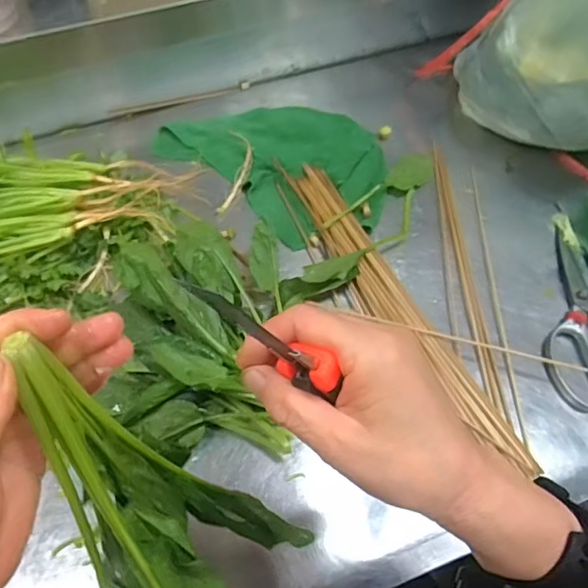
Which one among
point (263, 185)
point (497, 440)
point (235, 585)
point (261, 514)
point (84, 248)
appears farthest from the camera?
point (263, 185)

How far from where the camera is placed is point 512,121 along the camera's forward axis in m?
0.667

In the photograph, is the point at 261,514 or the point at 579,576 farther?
the point at 261,514

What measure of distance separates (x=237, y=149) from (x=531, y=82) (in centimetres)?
33.1

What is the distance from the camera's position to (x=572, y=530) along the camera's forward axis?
235mm

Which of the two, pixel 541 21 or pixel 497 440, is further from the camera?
pixel 541 21

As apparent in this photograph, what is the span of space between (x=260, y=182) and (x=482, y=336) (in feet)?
0.960

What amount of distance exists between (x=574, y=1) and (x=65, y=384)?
591 mm

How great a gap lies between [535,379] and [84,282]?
0.447 meters

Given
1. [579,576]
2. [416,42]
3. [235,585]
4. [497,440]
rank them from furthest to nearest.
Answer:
[416,42] → [497,440] → [235,585] → [579,576]

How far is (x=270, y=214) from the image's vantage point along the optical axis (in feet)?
1.967

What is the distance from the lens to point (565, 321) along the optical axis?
53.9cm

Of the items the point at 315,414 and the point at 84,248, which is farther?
the point at 84,248

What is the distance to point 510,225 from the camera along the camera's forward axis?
618 mm

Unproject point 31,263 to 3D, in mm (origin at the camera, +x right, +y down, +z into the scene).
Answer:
(-254, -27, 509)

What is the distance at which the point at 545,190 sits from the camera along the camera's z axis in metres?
0.660

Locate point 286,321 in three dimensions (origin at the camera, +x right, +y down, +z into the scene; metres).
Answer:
(-0.004, 0.014, 0.244)

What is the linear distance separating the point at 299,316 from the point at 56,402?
116mm

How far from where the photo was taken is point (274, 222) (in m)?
0.590

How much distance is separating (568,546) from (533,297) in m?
0.369

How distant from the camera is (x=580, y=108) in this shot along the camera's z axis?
60.1 cm

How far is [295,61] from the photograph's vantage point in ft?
2.398

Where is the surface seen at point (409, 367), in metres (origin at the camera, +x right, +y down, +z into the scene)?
(0.050, 0.033, 0.232)
